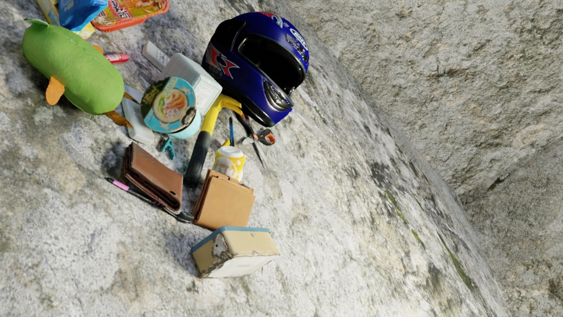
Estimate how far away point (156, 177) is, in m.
0.976
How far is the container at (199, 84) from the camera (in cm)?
123.1
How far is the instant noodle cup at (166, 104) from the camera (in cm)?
110.9
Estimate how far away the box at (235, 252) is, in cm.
100.9
